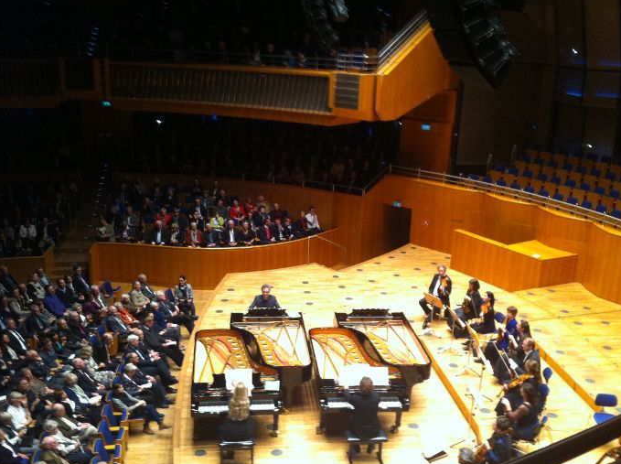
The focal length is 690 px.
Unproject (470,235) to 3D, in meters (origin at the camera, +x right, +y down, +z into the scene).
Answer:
(3.33, 0.08, 14.30)

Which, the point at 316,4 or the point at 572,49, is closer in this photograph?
the point at 316,4

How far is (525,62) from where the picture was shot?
18.6m

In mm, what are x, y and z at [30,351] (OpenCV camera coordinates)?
(-3884, 1663, 9550)

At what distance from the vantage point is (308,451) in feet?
26.8

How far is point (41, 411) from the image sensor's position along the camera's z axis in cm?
843

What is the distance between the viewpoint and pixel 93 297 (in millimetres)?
12491

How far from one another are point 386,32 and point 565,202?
25.8ft

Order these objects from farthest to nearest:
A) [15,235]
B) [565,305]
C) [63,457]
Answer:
[15,235], [565,305], [63,457]

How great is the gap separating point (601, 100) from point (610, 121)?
2.53 ft

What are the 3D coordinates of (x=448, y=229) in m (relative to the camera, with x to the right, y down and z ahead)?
(3.38, -0.07, 16.85)

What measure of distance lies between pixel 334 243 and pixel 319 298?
16.1ft

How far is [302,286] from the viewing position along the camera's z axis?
13.7 m

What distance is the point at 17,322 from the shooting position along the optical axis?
1195 cm

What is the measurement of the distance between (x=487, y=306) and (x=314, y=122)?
26.4ft

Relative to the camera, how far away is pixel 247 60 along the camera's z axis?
1773cm

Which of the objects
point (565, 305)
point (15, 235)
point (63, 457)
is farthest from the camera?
point (15, 235)

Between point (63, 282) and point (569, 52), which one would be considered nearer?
point (63, 282)

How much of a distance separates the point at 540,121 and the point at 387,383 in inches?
509

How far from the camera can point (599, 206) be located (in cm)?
1398

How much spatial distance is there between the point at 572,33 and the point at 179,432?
582 inches

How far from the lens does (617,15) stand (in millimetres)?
16497

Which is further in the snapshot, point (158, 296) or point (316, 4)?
point (158, 296)
